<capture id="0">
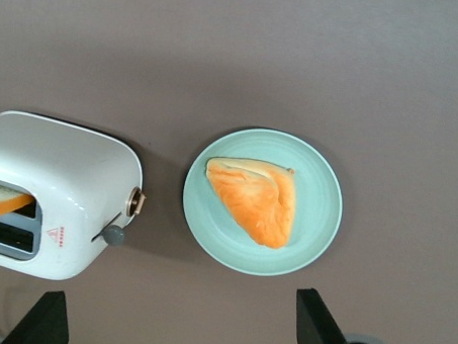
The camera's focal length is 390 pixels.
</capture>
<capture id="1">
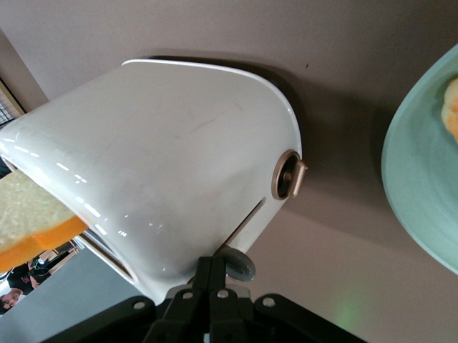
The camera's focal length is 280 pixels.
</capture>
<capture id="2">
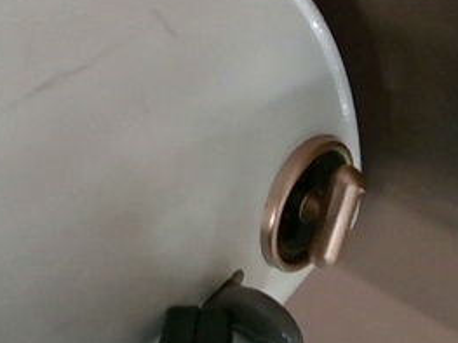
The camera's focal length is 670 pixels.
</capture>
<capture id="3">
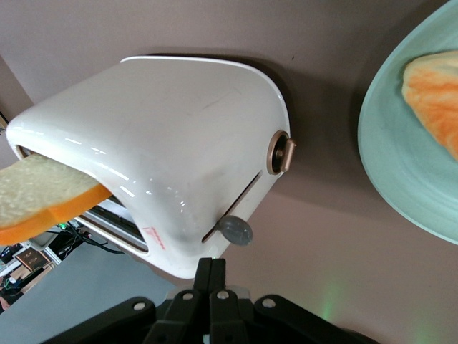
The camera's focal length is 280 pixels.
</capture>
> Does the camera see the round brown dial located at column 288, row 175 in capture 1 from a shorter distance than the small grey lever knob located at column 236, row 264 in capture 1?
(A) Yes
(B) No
B
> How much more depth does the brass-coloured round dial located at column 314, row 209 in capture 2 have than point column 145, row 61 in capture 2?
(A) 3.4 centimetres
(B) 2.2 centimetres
A
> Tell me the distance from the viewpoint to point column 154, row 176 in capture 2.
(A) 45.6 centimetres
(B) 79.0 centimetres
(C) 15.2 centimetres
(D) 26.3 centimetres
C
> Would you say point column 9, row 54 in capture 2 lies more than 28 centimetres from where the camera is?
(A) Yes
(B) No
B
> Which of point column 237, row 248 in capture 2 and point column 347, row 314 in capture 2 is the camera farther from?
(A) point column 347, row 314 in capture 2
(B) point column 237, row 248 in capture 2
A
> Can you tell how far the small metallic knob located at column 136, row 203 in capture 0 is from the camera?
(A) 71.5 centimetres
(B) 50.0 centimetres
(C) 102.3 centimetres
B
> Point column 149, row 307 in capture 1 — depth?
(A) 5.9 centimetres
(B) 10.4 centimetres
B
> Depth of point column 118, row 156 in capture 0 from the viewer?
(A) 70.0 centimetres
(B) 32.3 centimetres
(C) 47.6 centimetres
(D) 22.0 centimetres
C
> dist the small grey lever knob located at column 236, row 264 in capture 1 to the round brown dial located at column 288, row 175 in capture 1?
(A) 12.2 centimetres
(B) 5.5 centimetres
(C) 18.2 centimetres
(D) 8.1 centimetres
D
